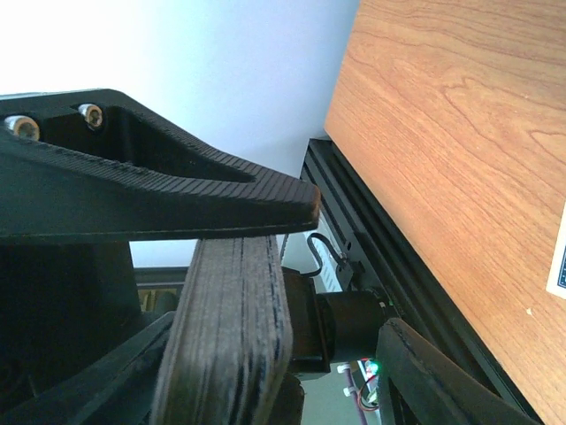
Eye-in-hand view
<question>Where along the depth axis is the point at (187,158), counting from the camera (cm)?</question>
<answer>9.1cm</answer>
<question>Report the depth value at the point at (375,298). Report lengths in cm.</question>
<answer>32.1cm</answer>
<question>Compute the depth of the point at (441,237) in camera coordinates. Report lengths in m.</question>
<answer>0.262m</answer>
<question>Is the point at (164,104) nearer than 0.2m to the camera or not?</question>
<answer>no</answer>
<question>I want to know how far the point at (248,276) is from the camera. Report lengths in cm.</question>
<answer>5.7cm</answer>
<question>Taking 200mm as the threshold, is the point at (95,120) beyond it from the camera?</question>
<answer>no</answer>
